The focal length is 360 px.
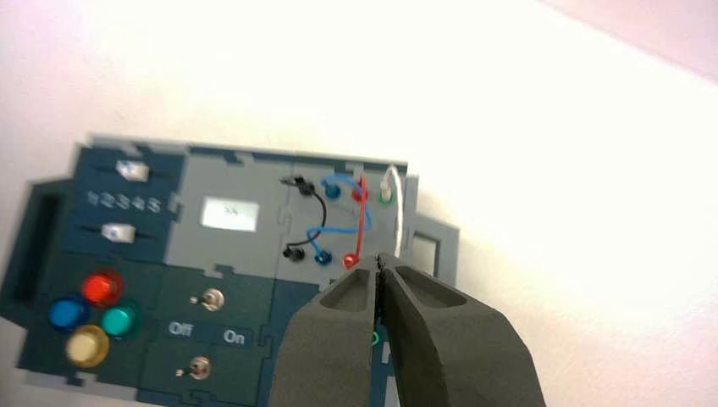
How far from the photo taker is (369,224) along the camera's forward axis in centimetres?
30.4

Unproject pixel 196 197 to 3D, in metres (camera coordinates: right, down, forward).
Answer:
(-0.142, -0.003, 0.318)

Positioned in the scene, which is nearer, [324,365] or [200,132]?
[324,365]

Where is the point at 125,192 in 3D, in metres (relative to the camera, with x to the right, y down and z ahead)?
(-0.209, -0.008, 0.322)

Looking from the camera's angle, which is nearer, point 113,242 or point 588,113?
point 113,242

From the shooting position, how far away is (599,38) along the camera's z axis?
405 millimetres

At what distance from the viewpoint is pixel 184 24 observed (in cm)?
45.2

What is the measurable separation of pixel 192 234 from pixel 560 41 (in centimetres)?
44.2

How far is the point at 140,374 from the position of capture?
29.0 cm

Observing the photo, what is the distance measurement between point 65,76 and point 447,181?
48.8cm

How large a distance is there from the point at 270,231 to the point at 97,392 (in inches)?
7.43

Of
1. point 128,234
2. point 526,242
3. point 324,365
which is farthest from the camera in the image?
point 526,242

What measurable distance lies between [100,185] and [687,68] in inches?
23.89

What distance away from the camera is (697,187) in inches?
14.32

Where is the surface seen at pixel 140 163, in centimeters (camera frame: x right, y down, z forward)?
(-19.8, -3.5, 32.7)

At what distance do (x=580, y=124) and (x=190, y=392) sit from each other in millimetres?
454

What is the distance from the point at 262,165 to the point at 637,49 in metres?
0.426

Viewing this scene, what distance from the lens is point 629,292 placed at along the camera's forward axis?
1.141 feet

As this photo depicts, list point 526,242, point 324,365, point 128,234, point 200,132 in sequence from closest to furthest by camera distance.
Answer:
point 324,365
point 128,234
point 526,242
point 200,132

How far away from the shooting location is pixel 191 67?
436 mm

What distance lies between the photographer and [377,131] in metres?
0.401

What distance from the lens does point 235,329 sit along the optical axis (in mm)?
292

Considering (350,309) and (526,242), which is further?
(526,242)
